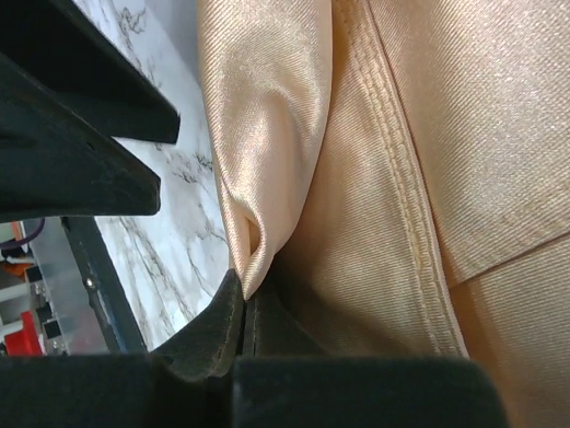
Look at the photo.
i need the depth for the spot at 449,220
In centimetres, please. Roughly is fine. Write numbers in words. nine centimetres
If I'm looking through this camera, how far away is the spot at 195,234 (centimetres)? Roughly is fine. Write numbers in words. twenty centimetres
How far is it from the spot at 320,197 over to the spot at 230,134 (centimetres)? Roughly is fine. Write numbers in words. three centimetres
